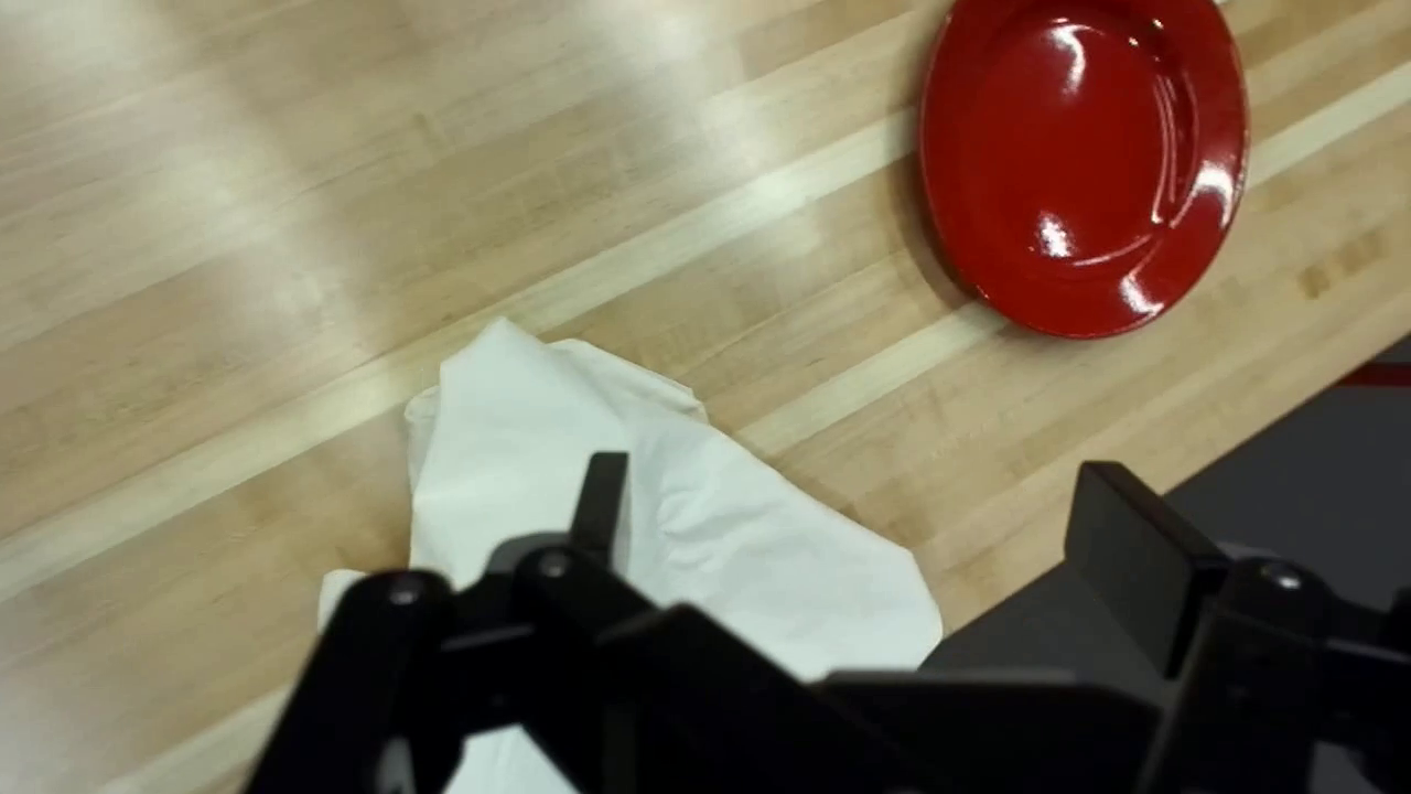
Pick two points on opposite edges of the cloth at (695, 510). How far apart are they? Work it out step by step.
Real size ~ 28.5 cm
Edge pixels: (410, 435), (916, 569)
Apparent size = sqrt((916 - 410)**2 + (569 - 435)**2) = 523 px
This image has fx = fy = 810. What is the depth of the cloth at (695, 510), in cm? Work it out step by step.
Distance = focal length * real size / apparent size = 810 * 28.5 / 523 = 44.1 cm
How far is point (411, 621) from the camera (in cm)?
9.9
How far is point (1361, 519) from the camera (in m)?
1.91
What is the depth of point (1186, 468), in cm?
60.7
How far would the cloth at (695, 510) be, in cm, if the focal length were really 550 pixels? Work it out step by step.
Distance = focal length * real size / apparent size = 550 * 28.5 / 523 = 30.0 cm
